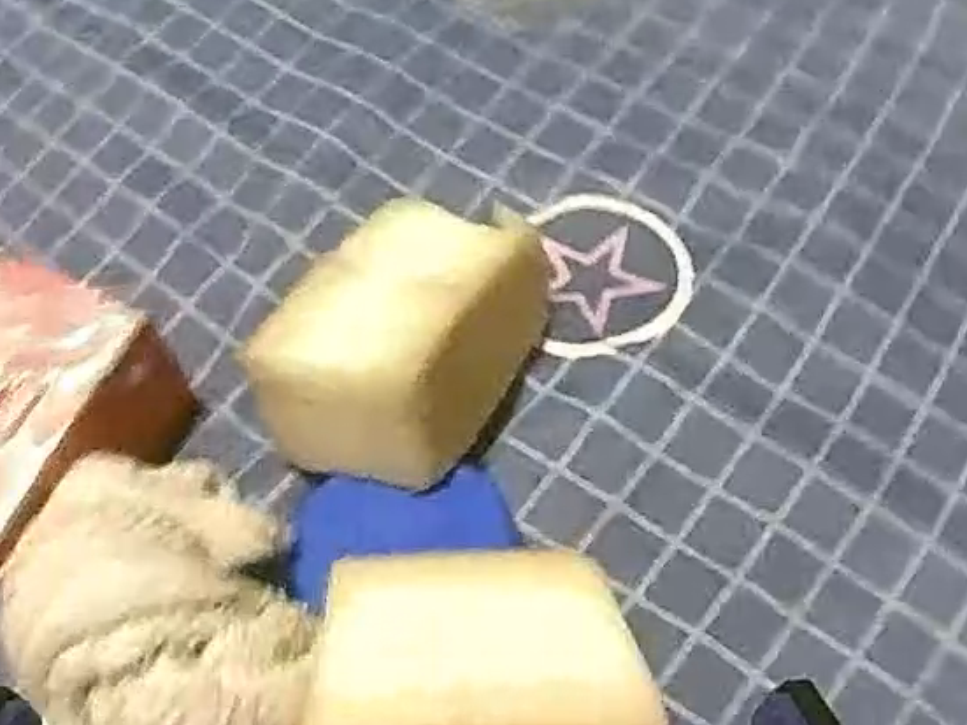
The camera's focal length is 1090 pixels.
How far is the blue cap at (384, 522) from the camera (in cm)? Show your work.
Real size ≈ 4.3 cm
Endpoints: (286, 553), (499, 487)
Apparent size = √((499 - 286)² + (553 - 487)²) = 223 px
Distance from the camera = focal length · real size / apparent size = 1090 · 4.3 / 223 = 21.0 cm
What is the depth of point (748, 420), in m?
0.205
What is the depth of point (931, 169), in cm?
22.0
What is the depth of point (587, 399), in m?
0.215
